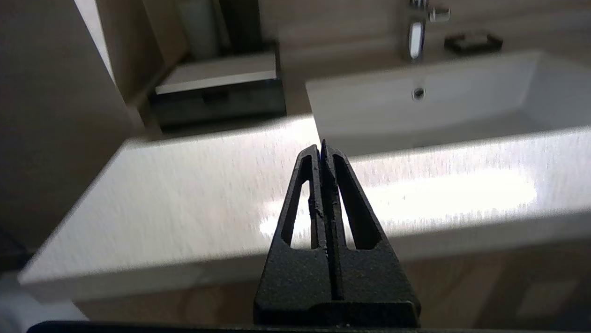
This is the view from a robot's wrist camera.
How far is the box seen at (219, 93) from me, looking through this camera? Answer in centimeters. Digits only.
48.9
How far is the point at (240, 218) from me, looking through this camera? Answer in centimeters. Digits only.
32.6
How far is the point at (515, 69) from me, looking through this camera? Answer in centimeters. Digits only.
63.7
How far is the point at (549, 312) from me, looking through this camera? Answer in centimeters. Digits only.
41.9
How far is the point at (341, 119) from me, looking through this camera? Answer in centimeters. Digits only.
68.1
